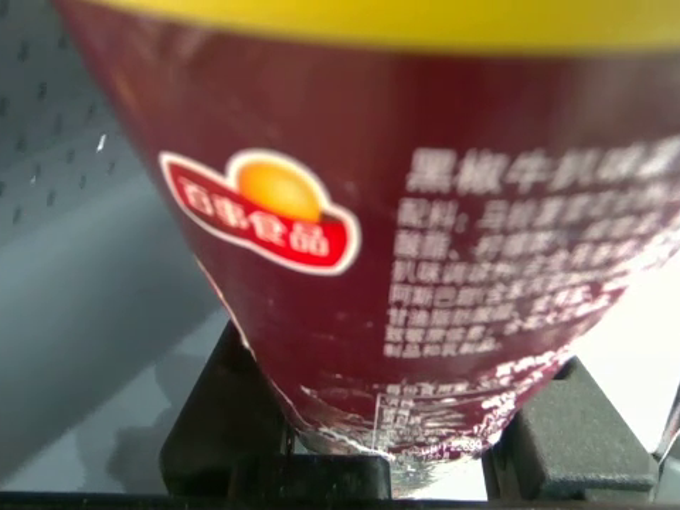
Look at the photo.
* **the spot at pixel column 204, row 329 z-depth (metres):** 0.280
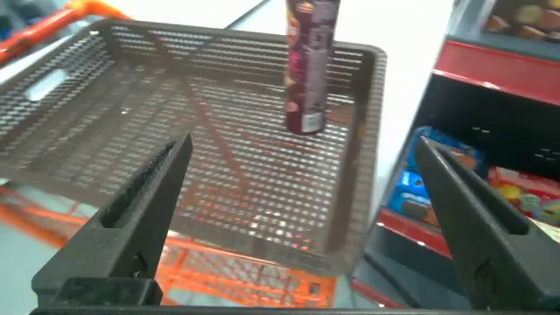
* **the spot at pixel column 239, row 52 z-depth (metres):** 0.481
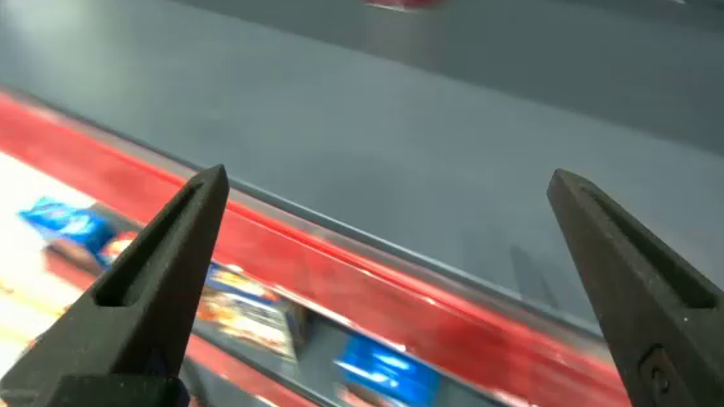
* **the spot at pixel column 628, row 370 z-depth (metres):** 0.088
